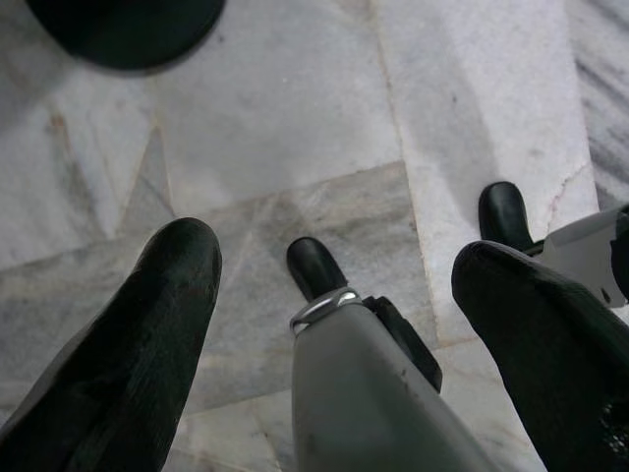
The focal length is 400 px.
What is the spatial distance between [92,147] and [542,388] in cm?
66.5

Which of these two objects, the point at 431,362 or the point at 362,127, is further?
the point at 362,127

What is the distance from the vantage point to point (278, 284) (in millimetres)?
619

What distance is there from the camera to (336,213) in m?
0.613

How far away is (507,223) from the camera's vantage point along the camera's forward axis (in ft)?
1.952

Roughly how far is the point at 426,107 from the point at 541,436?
59.4 cm

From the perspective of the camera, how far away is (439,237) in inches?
24.49

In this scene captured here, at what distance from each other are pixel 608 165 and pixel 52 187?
0.866 metres

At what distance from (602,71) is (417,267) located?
41.9cm

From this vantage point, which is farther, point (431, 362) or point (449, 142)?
point (449, 142)

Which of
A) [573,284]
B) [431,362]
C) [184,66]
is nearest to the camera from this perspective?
[573,284]

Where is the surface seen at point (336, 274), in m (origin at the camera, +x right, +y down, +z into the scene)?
(0.027, 0.056, 0.596)

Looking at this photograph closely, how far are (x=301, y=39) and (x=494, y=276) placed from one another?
587 millimetres

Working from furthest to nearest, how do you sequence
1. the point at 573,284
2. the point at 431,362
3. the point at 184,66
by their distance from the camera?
the point at 184,66
the point at 431,362
the point at 573,284

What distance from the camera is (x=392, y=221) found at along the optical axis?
617 mm

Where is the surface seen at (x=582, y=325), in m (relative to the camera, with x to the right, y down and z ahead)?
(0.043, 0.014, 0.065)

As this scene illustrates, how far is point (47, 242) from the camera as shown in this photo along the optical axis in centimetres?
60.5

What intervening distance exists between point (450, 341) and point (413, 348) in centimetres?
44.2

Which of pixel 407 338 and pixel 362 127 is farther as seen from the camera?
pixel 362 127

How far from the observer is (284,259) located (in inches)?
24.29

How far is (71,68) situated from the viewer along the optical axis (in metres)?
0.578

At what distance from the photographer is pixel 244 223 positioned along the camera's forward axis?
609mm

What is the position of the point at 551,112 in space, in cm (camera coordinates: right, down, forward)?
(36.3, -19.5, 61.2)
